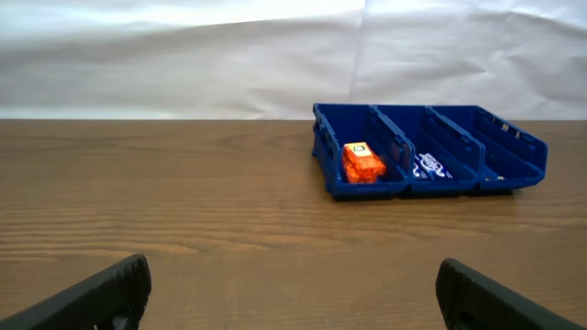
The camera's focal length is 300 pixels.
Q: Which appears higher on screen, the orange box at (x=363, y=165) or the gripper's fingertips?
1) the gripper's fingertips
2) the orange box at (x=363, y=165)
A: 2
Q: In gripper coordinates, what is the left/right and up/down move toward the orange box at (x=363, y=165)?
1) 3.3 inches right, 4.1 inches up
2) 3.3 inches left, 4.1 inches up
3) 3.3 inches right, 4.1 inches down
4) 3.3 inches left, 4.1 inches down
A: 3
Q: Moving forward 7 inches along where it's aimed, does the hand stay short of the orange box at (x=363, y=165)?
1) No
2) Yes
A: 2
